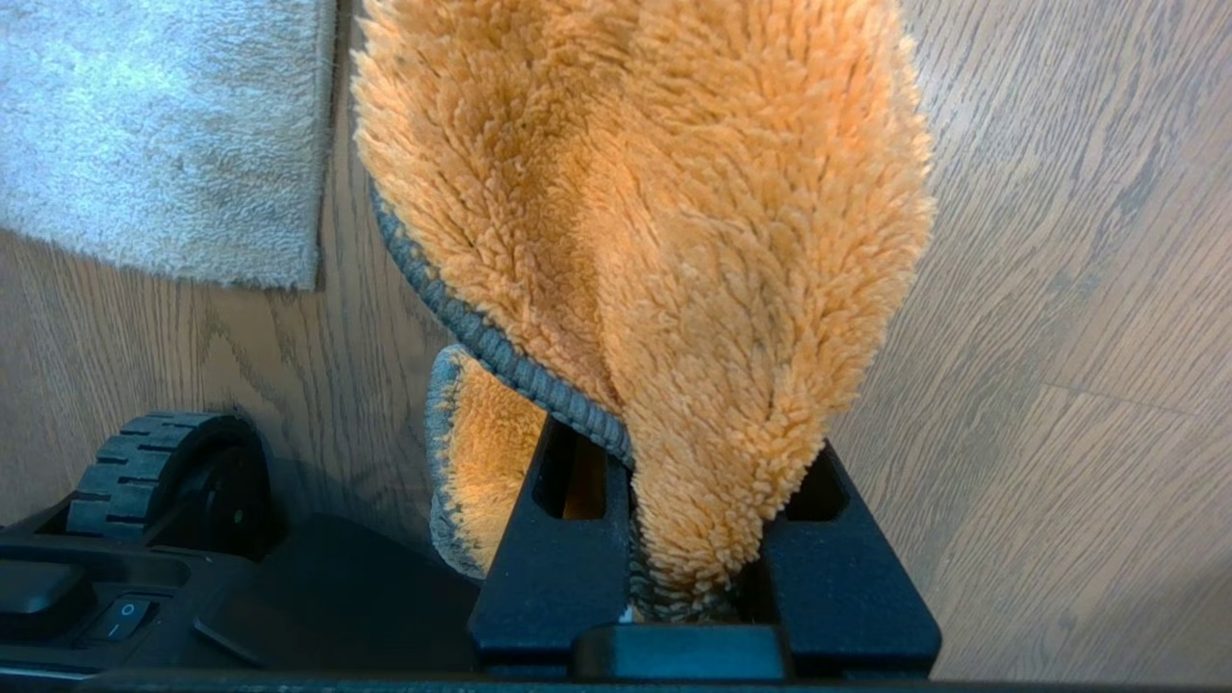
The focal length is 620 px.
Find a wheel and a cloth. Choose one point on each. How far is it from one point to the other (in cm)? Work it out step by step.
Wheel: at (165, 446), depth ≈ 41.1 cm
Cloth: at (165, 92), depth ≈ 37.4 cm
Difference across the image ≈ 22.3 cm
Depth difference = 41.1 − 37.4 = 3.7 cm
Distance = √(difference across the image² + depth difference²) = √(22.3² + 3.7²) = 22.6 cm
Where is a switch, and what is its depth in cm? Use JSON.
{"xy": [121, 619], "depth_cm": 35.5}
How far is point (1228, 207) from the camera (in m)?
0.41
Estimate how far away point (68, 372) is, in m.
0.49
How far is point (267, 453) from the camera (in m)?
0.52
